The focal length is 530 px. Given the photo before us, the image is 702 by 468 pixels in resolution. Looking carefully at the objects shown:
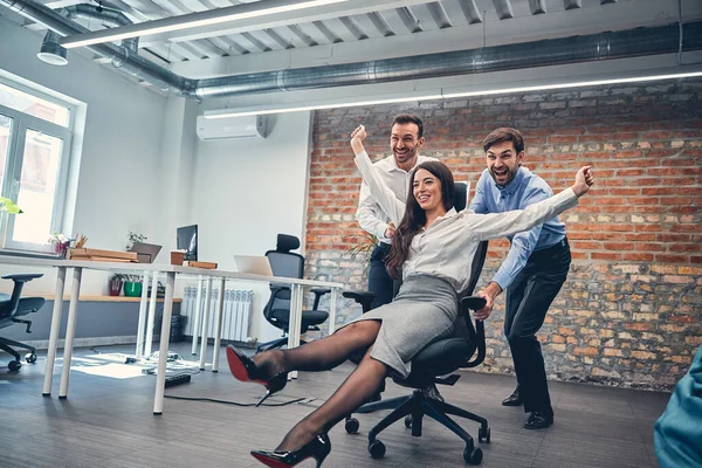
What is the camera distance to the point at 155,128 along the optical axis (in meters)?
6.71

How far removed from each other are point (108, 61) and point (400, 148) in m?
4.60

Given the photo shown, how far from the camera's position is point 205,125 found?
6621 millimetres

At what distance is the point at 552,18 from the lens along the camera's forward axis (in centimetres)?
504

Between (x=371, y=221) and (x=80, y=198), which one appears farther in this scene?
(x=80, y=198)

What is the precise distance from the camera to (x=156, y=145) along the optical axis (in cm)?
671

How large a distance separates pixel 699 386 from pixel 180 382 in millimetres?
3078

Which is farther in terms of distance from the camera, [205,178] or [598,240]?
[205,178]

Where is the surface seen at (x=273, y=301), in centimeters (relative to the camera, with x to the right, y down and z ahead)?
(-67, 58, 459)

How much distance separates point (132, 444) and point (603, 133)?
4.76 metres

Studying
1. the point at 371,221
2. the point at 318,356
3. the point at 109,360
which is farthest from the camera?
the point at 109,360

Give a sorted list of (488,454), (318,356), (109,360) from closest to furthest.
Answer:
(318,356) < (488,454) < (109,360)

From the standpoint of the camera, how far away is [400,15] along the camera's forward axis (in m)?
5.27

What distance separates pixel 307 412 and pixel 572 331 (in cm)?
308

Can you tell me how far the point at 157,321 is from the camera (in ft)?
19.8

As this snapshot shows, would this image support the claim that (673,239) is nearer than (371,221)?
No

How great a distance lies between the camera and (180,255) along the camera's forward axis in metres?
2.80

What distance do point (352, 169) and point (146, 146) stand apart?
260 cm

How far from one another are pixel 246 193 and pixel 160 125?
1.48 m

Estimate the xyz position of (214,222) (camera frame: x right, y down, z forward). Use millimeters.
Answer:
(-1692, -138, 6633)

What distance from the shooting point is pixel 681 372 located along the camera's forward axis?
4562 millimetres

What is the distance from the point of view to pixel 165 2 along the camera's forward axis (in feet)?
16.9

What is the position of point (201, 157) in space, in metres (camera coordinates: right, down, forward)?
(-1.91, -0.98, 6.84)
